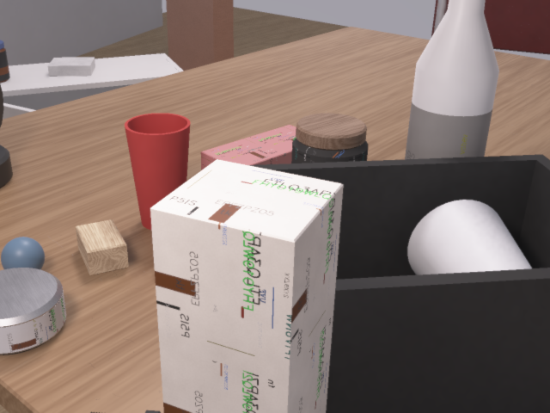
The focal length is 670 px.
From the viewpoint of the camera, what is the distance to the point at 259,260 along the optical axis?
0.984 ft

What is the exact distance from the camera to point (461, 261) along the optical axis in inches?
21.25

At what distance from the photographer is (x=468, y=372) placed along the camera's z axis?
459mm

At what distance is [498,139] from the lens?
0.997m

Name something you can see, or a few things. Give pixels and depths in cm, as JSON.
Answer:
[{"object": "block", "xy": [101, 247], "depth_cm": 63.3}, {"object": "can", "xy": [11, 311], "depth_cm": 52.5}, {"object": "ball", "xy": [22, 254], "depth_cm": 60.9}, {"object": "cup", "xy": [157, 157], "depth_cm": 67.5}]

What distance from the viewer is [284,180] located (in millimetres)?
344

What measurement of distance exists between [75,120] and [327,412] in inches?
28.76

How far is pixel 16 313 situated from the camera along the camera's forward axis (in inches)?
20.58

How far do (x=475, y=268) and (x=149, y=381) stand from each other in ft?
0.878

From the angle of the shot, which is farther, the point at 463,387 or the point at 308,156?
the point at 308,156

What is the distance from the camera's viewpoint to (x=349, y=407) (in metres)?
0.458

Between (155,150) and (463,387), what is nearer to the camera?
(463,387)

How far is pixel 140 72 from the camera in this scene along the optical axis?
170.0 centimetres

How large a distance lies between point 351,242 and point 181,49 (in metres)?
2.393

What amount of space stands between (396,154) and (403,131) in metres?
0.098

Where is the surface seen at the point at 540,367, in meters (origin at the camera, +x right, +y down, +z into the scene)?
(0.183, 0.111, 0.466)

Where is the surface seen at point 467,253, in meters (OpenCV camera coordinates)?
(0.154, 0.037, 0.540)

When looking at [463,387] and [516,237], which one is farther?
[516,237]
